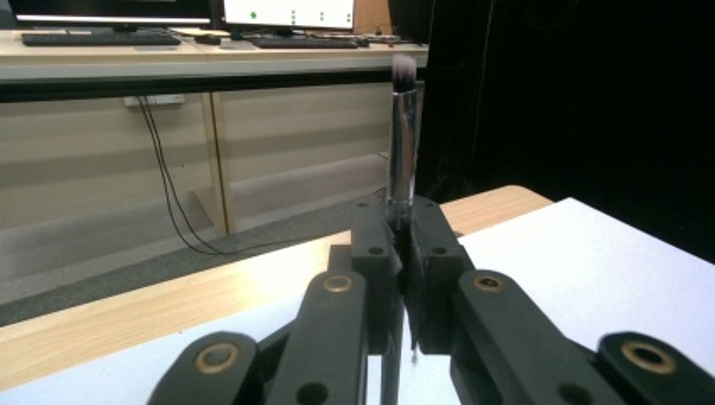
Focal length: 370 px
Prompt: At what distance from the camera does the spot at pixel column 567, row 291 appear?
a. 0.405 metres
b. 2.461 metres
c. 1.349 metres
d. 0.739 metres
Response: a. 0.405 metres

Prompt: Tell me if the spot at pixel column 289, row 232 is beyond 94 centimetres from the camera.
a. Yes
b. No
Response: a. Yes

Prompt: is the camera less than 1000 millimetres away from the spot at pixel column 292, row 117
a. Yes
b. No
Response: b. No

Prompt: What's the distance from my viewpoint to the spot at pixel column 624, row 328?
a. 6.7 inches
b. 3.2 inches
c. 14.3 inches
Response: c. 14.3 inches

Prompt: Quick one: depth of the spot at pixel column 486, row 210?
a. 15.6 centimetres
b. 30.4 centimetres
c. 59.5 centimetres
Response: c. 59.5 centimetres

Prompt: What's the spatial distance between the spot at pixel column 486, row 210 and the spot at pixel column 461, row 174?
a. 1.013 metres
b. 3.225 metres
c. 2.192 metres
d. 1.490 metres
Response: a. 1.013 metres

